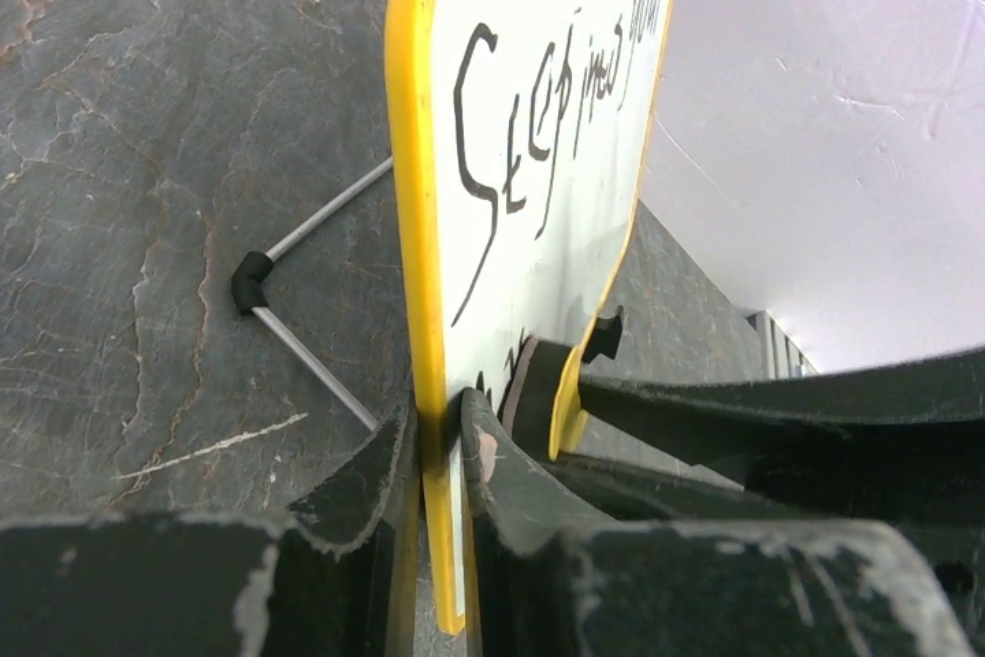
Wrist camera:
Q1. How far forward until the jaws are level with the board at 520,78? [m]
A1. Approximately 0.046 metres.

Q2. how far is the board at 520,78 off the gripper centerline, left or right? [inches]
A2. Roughly 0.7 inches to the right for the board at 520,78.

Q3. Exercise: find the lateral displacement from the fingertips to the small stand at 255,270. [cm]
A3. About 7.3 centimetres to the left, I think.

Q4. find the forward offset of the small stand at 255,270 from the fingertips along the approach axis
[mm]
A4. That'd be 85 millimetres.

